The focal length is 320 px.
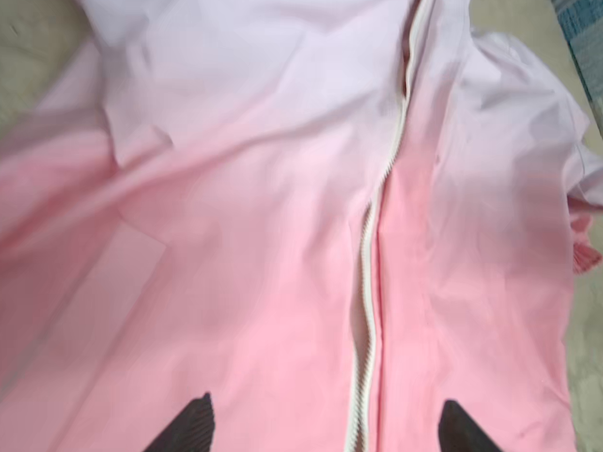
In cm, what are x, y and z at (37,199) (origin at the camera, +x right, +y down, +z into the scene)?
(-14.8, -1.4, 19.5)

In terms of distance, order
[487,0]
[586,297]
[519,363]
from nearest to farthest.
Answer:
[519,363] → [586,297] → [487,0]

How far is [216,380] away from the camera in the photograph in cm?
19.2

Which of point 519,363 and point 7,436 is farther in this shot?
point 519,363

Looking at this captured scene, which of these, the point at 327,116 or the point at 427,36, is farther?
the point at 427,36

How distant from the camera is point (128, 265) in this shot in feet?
0.626

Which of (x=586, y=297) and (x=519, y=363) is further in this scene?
(x=586, y=297)

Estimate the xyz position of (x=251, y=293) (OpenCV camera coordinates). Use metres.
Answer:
(-0.032, 0.041, 0.213)

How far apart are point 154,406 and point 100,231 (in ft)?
0.321

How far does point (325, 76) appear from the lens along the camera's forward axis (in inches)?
10.80

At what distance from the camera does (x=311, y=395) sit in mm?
211

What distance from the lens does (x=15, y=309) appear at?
0.576ft

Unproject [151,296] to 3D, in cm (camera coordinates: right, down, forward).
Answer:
(-8.4, 3.8, 19.0)

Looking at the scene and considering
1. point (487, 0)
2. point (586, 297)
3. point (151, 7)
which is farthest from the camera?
point (487, 0)

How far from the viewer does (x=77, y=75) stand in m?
0.221

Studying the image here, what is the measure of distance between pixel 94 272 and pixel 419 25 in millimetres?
328

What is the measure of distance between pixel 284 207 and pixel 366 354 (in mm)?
117

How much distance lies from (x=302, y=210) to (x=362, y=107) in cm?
11.4

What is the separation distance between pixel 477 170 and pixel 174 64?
0.949 feet

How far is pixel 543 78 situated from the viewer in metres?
0.390

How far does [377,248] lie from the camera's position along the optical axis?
0.860 ft

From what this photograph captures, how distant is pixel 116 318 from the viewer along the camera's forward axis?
0.592 ft

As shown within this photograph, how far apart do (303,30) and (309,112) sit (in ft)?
0.182
